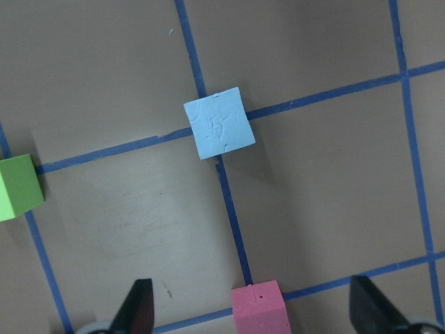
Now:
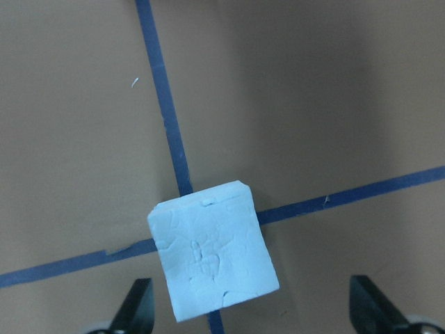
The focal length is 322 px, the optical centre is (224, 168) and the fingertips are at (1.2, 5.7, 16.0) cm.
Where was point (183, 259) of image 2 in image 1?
[203, 126]
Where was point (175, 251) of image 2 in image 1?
[198, 122]
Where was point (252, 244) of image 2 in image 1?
[240, 119]
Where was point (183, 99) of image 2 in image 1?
[200, 41]
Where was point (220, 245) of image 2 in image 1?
[222, 119]
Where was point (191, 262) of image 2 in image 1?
[207, 128]
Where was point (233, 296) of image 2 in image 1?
[230, 146]
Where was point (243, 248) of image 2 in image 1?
[235, 120]
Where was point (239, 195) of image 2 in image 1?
[232, 91]
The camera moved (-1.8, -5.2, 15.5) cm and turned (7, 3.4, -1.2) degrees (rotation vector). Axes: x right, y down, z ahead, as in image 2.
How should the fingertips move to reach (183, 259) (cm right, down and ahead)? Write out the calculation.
In image 1: (203, 126)
Lens distortion: small
With the camera's turn undone = (203, 126) rotated by (-7, -3.4, 1.2) degrees = (184, 165)
Parallax in y = 165 − 259 = -94 px
Pixels from centre = 165 − 168 = -3 px
Depth = (focal length × move down − pixels from centre × move ahead) / parallax = (322 × (-5.2) − (-3) × 15.5) / (-94) = (-1674.4 − (-46.5)) / (-94) = -1627.9 / (-94) = 17.3 cm
Right of the camera = (x − centre x) × depth / focal length = (183 − 224) × 17.3 / 322 = -2.2 cm
Down from the camera = (y − centre y) × depth / focal length = (259 − 168) × 17.3 / 322 = 4.9 cm
From the fingertips = (right, down, depth) − fingertips = (-2.2, 4.9, 17.3) − (1.2, 5.7, 16.0) = (-3.4, -0.8, 1.3) cm
Would the fingertips close on that exact spot? maybe
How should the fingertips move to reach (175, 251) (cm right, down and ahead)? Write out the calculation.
In image 1: (198, 122)
Lens distortion: small
With the camera's turn undone = (198, 122) rotated by (-7, -3.4, 1.2) degrees = (180, 161)
Parallax in y = 161 − 251 = -90 px
Pixels from centre = 161 − 168 = -7 px
Depth = (focal length × move down − pixels from centre × move ahead) / parallax = (322 × (-5.2) − (-7) × 15.5) / (-90) = (-1674.4 − (-108.5)) / (-90) = -1565.9 / (-90) = 17.4 cm
Right of the camera = (x − centre x) × depth / focal length = (175 − 224) × 17.4 / 322 = -2.6 cm
Down from the camera = (y − centre y) × depth / focal length = (251 − 168) × 17.4 / 322 = 4.5 cm
From the fingertips = (right, down, depth) − fingertips = (-2.6, 4.5, 17.4) − (1.2, 5.7, 16.0) = (-3.8, -1.2, 1.4) cm
Would the fingertips close on that exact spot? maybe
